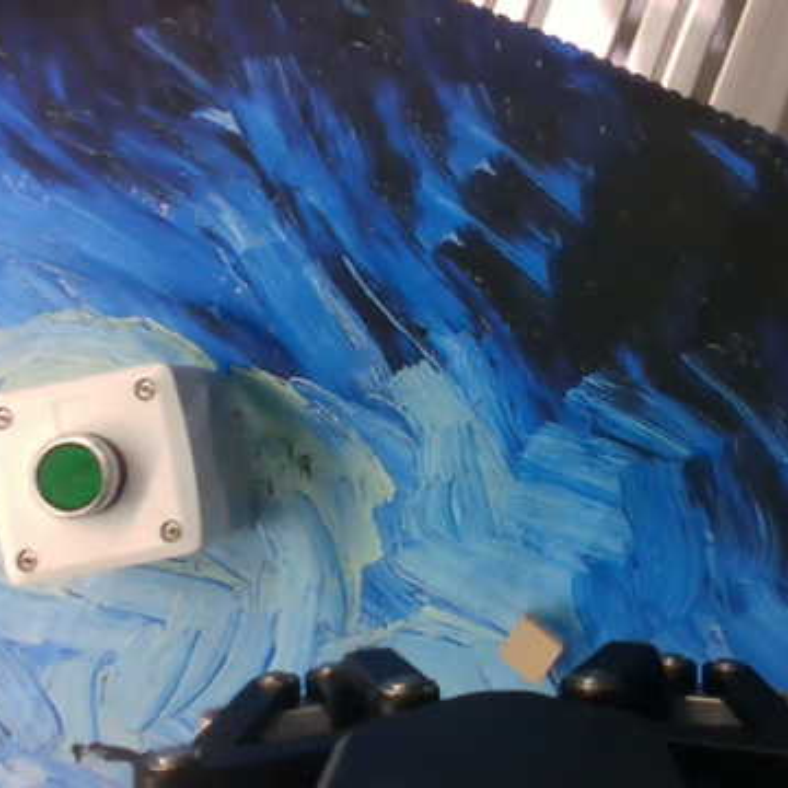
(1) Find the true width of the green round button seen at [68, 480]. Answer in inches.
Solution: 0.9 inches.
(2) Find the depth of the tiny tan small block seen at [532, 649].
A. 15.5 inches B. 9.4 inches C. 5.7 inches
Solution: A
